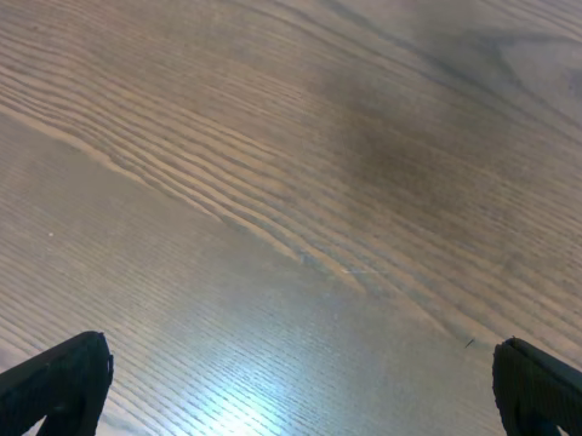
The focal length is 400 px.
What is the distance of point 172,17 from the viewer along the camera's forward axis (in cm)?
39.2

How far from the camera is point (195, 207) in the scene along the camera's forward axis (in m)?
0.355

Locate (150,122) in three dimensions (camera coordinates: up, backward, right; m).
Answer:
(0.090, -0.374, -0.132)

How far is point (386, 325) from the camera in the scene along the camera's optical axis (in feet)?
1.048

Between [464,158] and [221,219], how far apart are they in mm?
219

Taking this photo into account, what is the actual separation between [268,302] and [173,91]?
0.712ft

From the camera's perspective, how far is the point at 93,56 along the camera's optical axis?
39.4 centimetres

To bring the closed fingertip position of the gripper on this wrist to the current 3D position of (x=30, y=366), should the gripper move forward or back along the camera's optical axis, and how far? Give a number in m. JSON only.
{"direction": "back", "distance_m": 0.021}

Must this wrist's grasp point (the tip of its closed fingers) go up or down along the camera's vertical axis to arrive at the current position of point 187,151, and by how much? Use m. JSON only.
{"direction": "up", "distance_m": 0.094}

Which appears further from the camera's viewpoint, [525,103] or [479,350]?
[525,103]

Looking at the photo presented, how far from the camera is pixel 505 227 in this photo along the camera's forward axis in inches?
12.68

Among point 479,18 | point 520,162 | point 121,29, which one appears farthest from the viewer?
point 121,29

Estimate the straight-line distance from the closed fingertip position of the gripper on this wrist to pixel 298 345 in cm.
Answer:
24.0

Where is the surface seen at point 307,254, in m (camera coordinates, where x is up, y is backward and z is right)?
(-0.032, -0.337, 0.014)

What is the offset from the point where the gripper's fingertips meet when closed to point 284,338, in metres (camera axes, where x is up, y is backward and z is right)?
(-0.066, -0.231, -0.007)

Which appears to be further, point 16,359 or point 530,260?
point 16,359

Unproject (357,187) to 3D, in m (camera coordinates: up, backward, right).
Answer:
(0.027, -0.342, 0.058)

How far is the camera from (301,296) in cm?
33.1

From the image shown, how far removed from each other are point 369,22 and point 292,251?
0.227 metres

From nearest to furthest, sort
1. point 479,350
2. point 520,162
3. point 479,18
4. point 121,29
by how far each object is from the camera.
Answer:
point 479,350 < point 520,162 < point 479,18 < point 121,29

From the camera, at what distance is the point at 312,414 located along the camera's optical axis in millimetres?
314

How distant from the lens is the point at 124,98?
382 millimetres

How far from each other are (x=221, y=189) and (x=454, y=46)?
0.817 ft

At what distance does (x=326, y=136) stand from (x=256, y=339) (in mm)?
187

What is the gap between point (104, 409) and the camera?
1.091 ft

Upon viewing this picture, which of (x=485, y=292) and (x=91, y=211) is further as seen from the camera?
(x=91, y=211)

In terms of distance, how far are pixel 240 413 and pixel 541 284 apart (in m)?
0.266
